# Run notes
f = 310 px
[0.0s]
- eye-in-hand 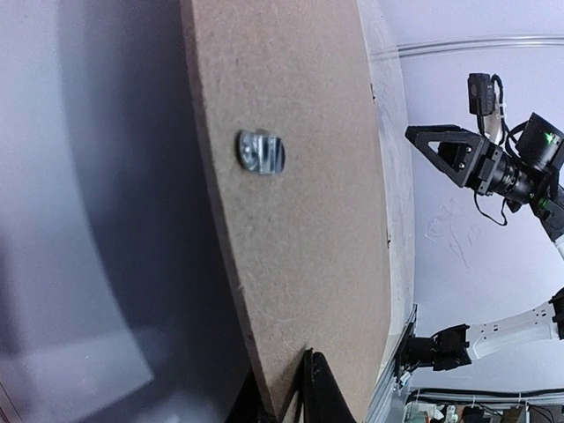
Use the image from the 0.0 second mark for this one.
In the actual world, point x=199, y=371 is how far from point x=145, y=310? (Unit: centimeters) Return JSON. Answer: {"result_cm": 3.8}
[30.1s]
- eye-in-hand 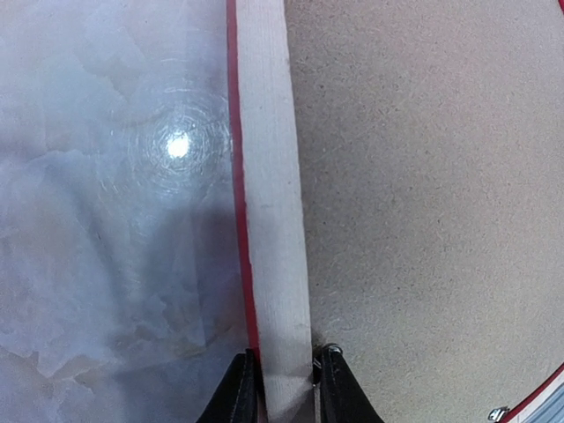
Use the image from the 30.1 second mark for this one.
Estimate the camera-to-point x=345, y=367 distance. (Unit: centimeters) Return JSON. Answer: {"result_cm": 7.9}
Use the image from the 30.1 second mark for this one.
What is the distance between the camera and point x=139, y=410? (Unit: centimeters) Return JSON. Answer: {"result_cm": 8.8}
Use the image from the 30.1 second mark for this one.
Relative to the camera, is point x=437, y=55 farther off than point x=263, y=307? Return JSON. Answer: {"result": true}
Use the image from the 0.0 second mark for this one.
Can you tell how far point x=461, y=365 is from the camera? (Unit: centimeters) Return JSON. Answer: {"result_cm": 51.2}
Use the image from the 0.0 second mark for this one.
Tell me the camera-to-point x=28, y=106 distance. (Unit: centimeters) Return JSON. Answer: {"result_cm": 6.2}
